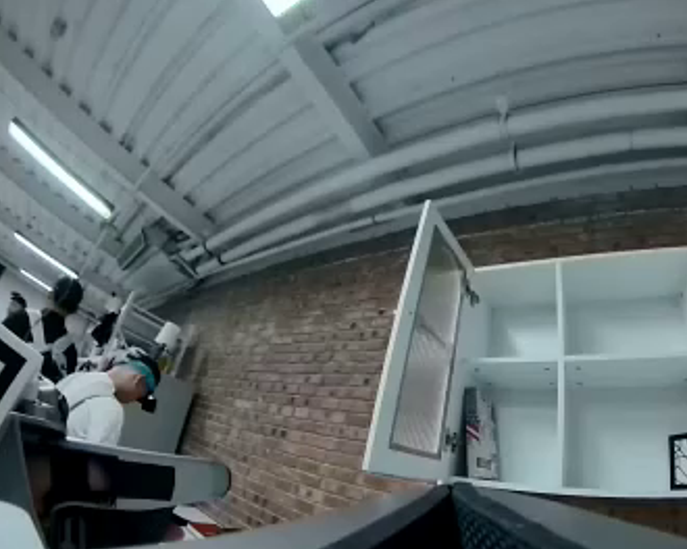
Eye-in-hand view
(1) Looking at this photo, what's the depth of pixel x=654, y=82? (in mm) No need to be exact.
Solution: Pixel x=654, y=82 sits about 888 mm away.
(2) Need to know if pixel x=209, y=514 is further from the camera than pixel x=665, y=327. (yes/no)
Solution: Yes.
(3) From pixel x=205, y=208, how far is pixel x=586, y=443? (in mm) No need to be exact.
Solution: Looks like 3130 mm.
